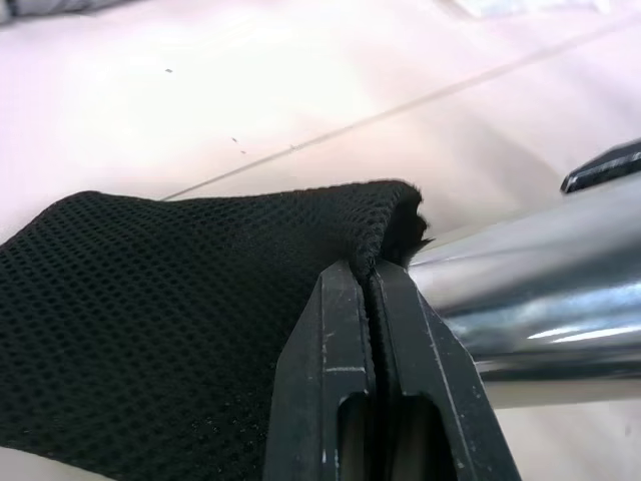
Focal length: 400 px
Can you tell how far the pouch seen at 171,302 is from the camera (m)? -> 0.115 m.
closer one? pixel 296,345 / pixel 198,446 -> Pixel 296,345.
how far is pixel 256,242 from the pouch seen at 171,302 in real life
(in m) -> 0.030 m.
